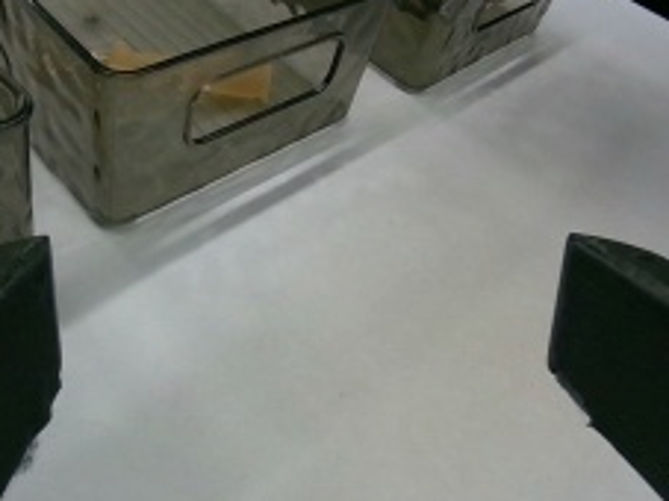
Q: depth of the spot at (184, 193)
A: 26.2 centimeters
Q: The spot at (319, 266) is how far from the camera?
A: 26.4 centimeters
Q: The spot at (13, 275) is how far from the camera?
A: 8.0 centimeters
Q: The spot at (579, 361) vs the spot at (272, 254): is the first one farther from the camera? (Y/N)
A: N
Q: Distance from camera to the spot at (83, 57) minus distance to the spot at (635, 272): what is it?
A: 10.6 centimeters
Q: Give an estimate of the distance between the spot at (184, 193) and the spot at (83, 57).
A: 8.1 centimeters
